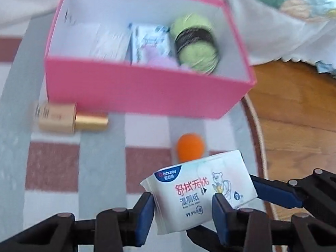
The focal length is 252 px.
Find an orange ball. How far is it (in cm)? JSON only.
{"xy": [189, 146], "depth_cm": 35.4}
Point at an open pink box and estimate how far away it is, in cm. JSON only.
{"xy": [145, 90], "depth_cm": 32.9}
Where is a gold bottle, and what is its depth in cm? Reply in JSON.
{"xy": [72, 119], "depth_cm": 30.4}
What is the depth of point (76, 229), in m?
0.085
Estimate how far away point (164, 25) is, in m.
0.457
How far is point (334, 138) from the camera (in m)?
0.582
